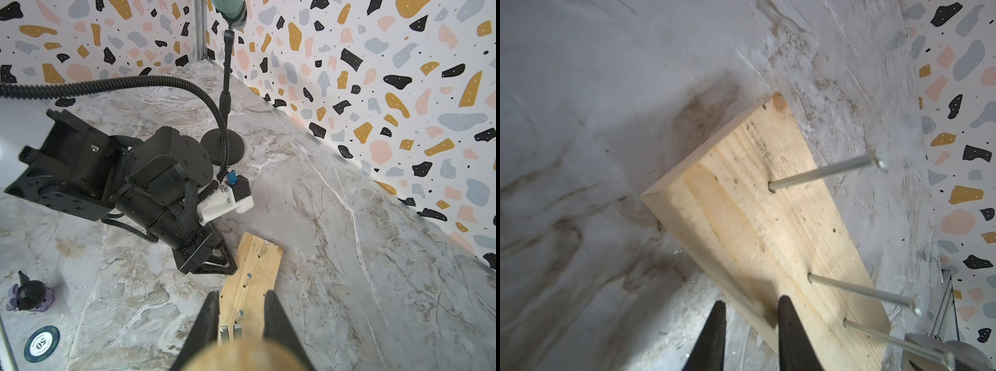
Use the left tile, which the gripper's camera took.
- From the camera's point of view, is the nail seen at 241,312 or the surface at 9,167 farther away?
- the nail seen at 241,312
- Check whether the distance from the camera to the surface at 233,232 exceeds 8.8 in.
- yes
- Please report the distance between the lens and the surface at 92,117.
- 53.4 cm
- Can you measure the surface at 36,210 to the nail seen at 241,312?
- 42.3 cm
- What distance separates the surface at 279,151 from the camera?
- 56.8 cm
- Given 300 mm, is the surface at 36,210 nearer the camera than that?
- no
